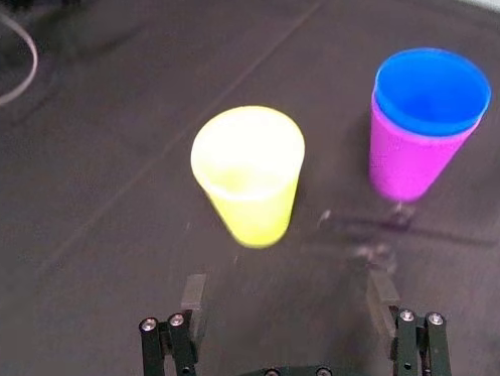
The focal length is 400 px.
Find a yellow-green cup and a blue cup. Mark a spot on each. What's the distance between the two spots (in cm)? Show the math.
Yellow-green cup: pixel (248, 151), depth ≈ 26.0 cm
Blue cup: pixel (432, 91), depth ≈ 26.4 cm
Gap in the image plane ≈ 12.9 cm
Depth gap = 26.4 − 26.0 = 0.4 cm
Distance = √(gap in the image plane² + depth gap²) = √(12.9² + 0.4²) = 12.9 cm
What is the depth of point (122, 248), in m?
0.284
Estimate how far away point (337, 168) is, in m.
0.313
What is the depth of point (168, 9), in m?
0.461
